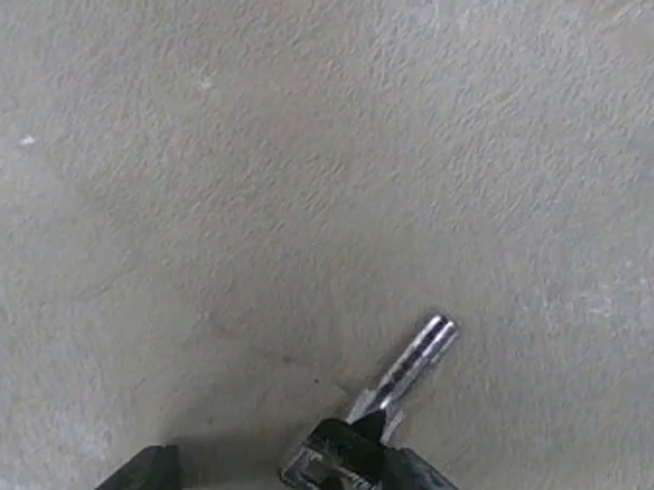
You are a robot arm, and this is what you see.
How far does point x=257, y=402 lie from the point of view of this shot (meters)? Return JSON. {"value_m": 0.146}
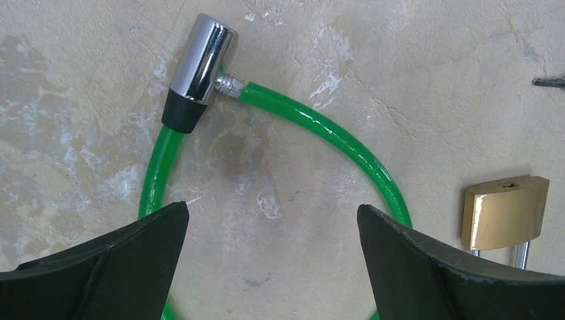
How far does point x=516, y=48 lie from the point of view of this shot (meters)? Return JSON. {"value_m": 0.176}
